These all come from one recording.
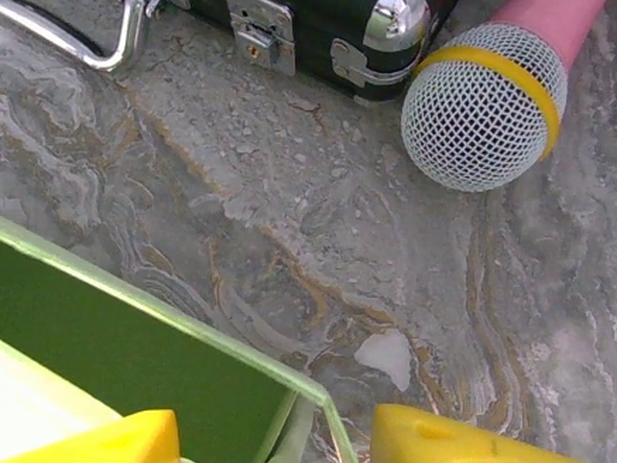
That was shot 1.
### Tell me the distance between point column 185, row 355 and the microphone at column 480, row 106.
roughly 125 millimeters

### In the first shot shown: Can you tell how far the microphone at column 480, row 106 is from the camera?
Looks like 171 millimeters.

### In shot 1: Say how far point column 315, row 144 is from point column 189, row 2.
About 72 millimeters, straight-line.

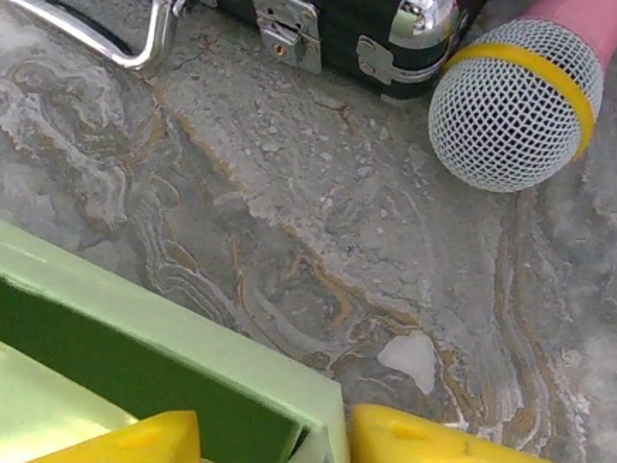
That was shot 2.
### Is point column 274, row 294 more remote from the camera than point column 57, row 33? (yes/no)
no

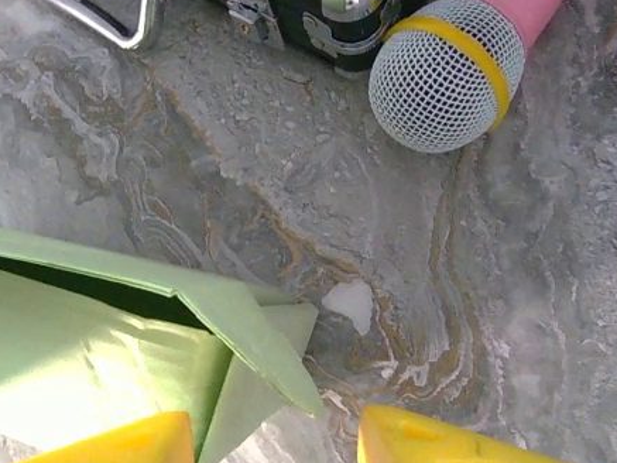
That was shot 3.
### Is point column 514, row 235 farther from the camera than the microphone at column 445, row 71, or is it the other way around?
Point column 514, row 235 is the farther one.

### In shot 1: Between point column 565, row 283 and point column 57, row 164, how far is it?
My estimate is 203 millimeters.

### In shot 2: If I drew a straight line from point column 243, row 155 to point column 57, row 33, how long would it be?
Around 108 millimeters.

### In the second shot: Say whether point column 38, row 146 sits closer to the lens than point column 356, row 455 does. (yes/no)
no

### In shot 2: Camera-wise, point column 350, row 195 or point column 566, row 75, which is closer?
It looks like point column 566, row 75 is nearer.

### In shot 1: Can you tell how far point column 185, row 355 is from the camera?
The camera is 188 millimeters from point column 185, row 355.

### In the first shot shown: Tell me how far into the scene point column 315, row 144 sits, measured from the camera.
Point column 315, row 144 sits about 221 millimeters away.

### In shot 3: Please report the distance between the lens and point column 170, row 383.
Looks like 113 millimeters.

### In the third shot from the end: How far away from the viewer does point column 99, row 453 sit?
Point column 99, row 453 sits about 73 millimeters away.

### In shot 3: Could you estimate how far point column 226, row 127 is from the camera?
Looks like 248 millimeters.

